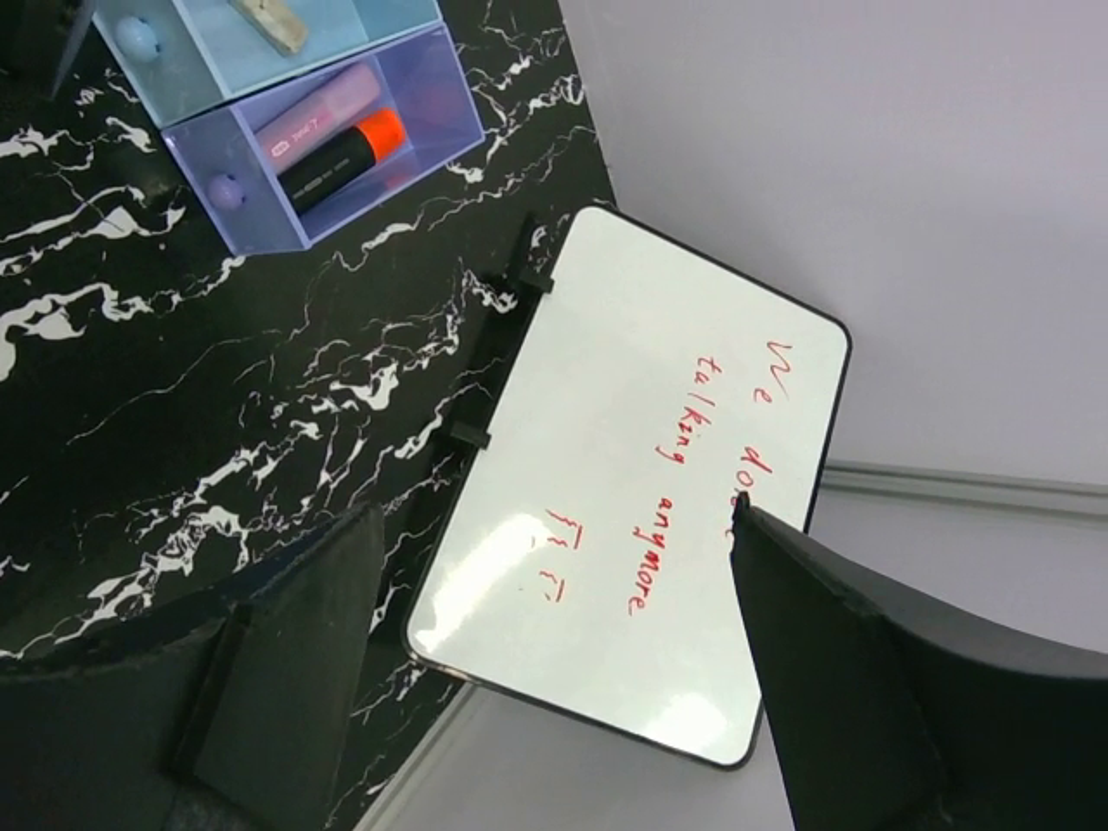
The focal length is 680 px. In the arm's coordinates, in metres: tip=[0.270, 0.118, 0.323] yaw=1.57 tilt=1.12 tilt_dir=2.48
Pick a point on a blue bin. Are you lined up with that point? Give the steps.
Blue bin: at (418, 68)
Where the gripper would land if it went straight down: (78, 437)
Offset right in the image ≈ 0.191 m
Offset up in the image ≈ 0.232 m
Image right, in the arm's axes = (cos(yaw), sin(yaw)) = (cos(1.57), sin(1.57)) = (0.001, 1.000)
Image up, in the arm's axes = (-sin(yaw), cos(yaw)) = (-1.000, 0.001)
Move = offset right * image right + offset up * image up = 0.191 * (0.001, 1.000) + 0.232 * (-1.000, 0.001) = (-0.232, 0.191) m
Target = tip + move = (0.270, 0.118) + (-0.232, 0.191) = (0.038, 0.309) m
Distance to move = sqrt((-0.232)^2 + 0.191^2) = 0.301 m
Lined up (within 0.02 m)? 0.301 >= 0.02, so no
